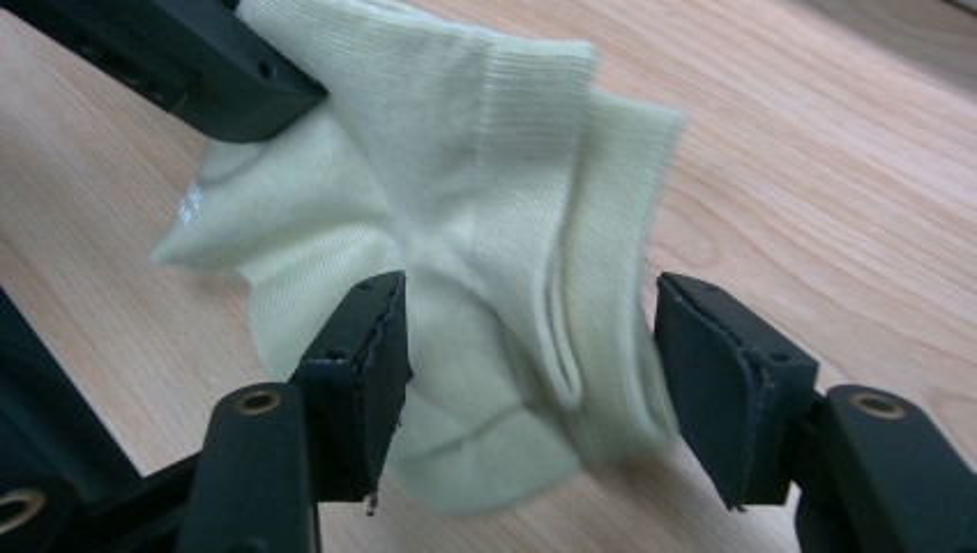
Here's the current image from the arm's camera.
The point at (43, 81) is 0.000 m above the tabletop.
